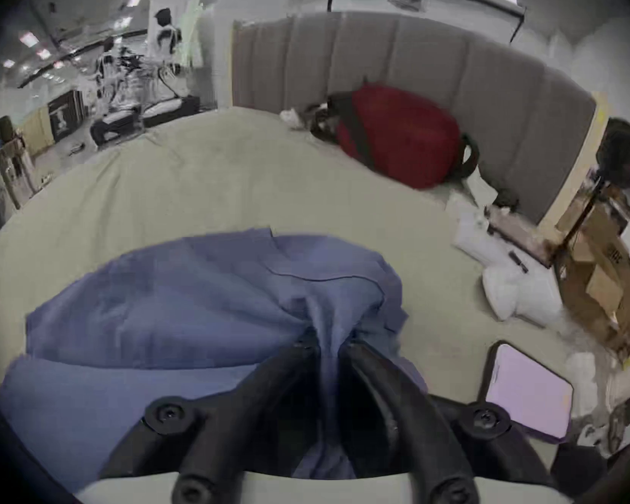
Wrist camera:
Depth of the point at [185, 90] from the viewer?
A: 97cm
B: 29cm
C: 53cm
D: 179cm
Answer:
D
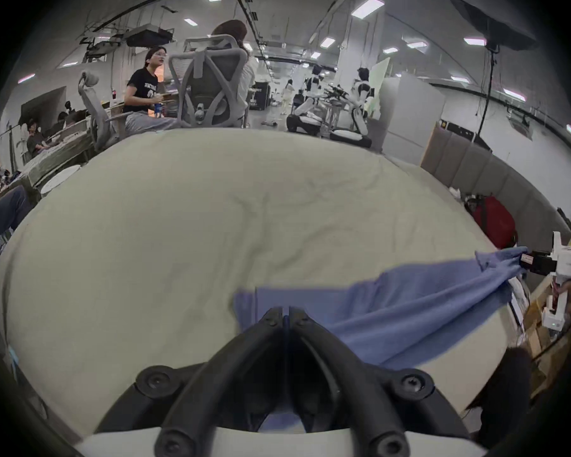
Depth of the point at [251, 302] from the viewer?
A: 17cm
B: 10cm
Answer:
A
